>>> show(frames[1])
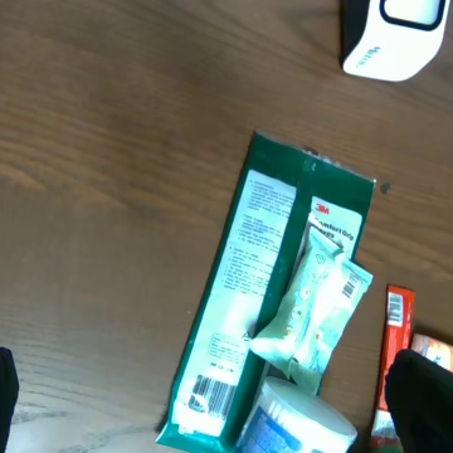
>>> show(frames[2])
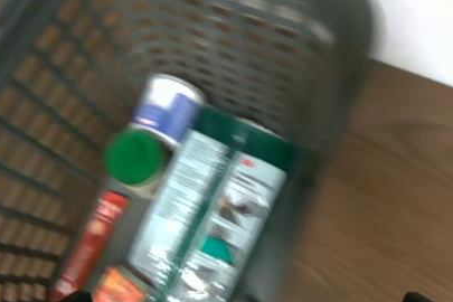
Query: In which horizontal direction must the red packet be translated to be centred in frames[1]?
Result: left
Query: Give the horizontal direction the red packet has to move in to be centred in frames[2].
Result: right
